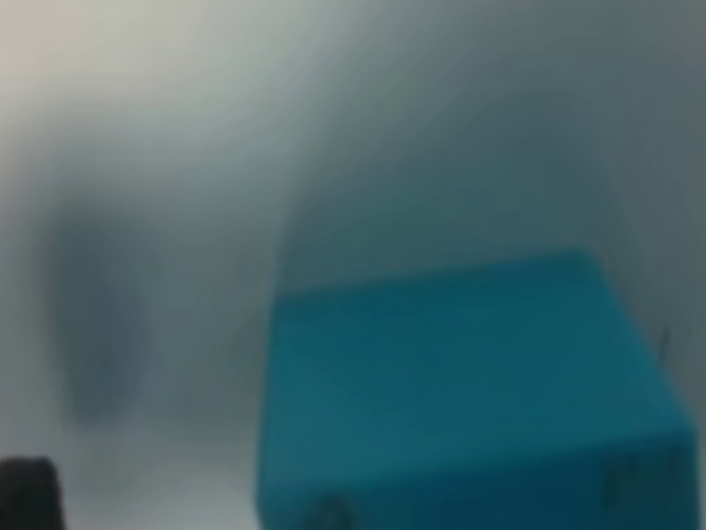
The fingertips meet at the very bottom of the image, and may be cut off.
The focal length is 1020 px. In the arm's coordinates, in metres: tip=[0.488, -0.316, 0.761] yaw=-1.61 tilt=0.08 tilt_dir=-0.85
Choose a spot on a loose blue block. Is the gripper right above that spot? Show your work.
Loose blue block: at (477, 440)
Spot straight below the gripper: (419, 505)
Offset right in the picture ≈ 0.003 m
Offset up in the picture ≈ 0.021 m
Picture right, in the arm's axes = (cos(yaw), sin(yaw)) = (cos(-1.61), sin(-1.61)) = (-0.039, -0.999)
Picture up, in the arm's axes = (-sin(yaw), cos(yaw)) = (0.999, -0.039)
Move = offset right · picture right + offset up · picture up = 0.003 · (-0.039, -0.999) + 0.021 · (0.999, -0.039) = (0.021, -0.004) m
Target = tip + move = (0.488, -0.316) + (0.021, -0.004) = (0.509, -0.320) m
Length of the move = √(0.021² + (-0.004)²) = 0.021 m
Lined up (within 0.02 m)? 0.021 ≥ 0.02, so no
